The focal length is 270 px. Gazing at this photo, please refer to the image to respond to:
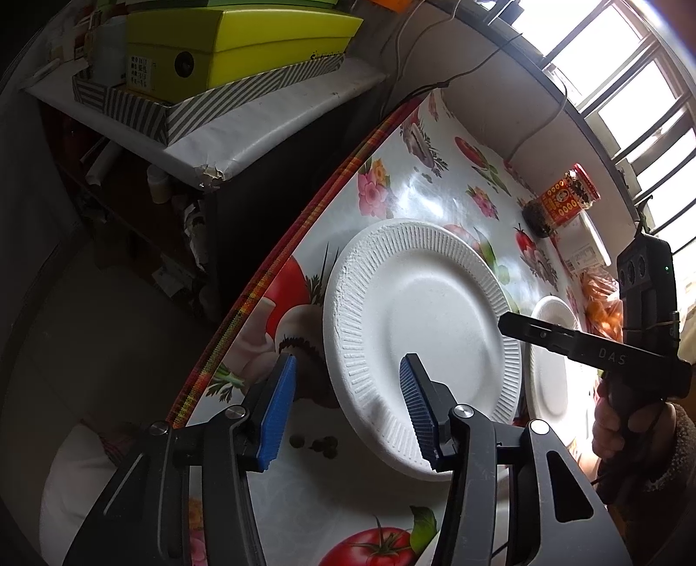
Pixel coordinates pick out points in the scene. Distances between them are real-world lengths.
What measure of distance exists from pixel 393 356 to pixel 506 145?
548 millimetres

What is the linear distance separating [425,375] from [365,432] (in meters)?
0.04

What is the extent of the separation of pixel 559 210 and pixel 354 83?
1.187 feet

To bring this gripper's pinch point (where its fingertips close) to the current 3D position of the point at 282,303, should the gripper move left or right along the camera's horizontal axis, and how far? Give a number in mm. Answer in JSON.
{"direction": "left", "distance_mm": 31}

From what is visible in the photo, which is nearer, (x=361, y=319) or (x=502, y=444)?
(x=502, y=444)

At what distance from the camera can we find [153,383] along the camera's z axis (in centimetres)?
56.5

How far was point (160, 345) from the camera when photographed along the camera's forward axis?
613mm

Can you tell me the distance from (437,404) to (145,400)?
31.01 inches

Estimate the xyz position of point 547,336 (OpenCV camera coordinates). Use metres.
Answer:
(0.144, 0.032, 0.149)

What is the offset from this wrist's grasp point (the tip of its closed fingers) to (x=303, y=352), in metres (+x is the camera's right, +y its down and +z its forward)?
(-0.021, -0.004, 0.003)

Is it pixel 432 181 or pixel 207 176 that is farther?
pixel 432 181

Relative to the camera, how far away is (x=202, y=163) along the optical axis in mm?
157

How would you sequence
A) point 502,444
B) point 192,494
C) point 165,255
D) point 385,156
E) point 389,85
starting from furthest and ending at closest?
point 389,85
point 165,255
point 385,156
point 192,494
point 502,444

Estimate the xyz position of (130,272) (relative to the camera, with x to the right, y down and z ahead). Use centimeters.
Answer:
(-67.1, -5.9, 63.2)

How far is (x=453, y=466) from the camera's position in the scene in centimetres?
6.1

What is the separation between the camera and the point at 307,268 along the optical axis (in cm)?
14.2

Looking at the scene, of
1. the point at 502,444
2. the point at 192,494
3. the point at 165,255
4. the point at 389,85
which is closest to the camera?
the point at 502,444

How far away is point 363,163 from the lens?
176 millimetres

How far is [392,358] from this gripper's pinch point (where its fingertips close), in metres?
0.03

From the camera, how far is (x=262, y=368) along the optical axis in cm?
11.9

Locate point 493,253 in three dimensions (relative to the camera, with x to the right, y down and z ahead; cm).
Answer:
(15.6, -4.1, 24.9)

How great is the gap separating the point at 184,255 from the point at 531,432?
48.6 centimetres

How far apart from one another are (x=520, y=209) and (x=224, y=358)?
44.9 centimetres

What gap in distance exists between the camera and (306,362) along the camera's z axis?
0.13m

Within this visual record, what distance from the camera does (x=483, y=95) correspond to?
37.1 cm

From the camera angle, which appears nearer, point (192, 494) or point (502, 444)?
point (502, 444)

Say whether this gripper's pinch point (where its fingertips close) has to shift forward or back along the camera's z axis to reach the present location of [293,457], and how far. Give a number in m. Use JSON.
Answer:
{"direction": "back", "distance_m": 0.020}
